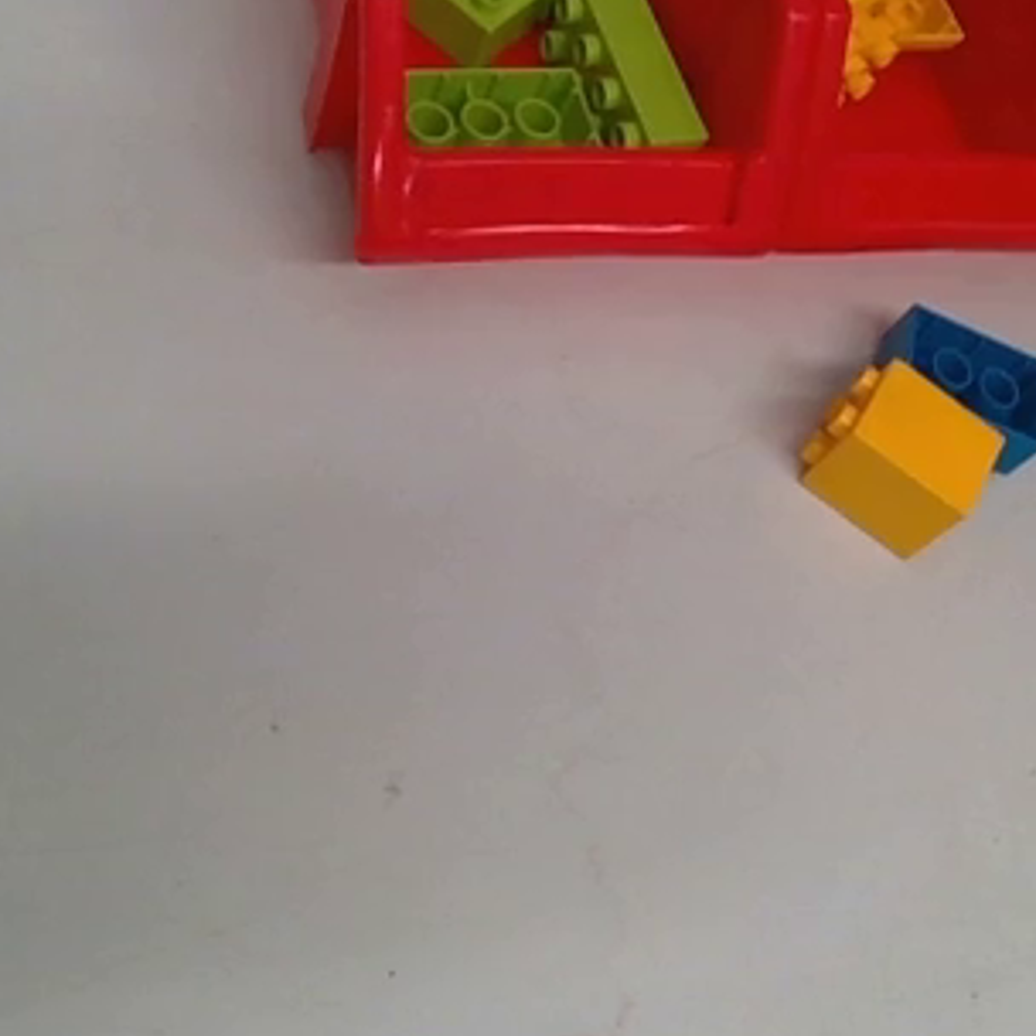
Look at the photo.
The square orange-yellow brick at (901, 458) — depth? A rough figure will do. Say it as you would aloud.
three hundred fifty-nine millimetres
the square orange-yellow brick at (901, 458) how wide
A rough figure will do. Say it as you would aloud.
forty-six millimetres
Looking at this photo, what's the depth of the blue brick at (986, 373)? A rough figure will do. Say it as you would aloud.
three hundred ninety-six millimetres
